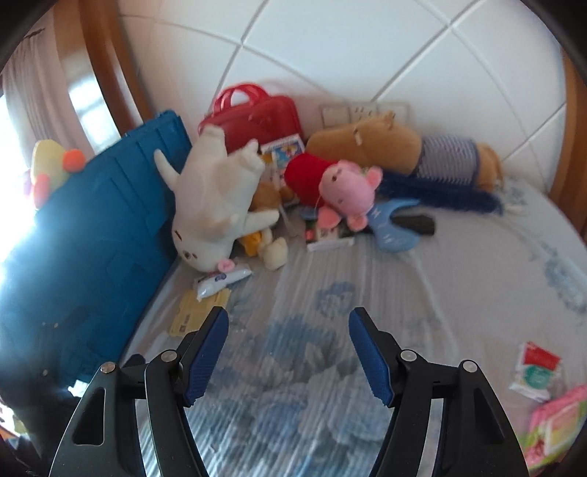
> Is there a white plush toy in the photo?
Yes, there is.
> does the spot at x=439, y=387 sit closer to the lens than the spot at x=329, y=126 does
Yes.
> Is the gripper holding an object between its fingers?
No, it is not.
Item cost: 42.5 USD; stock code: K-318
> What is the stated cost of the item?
The stated cost of the item is 42.5 USD.
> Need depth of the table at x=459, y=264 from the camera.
305 mm.
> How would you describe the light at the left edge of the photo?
The light at the left edge is very bright and appears overexposed.
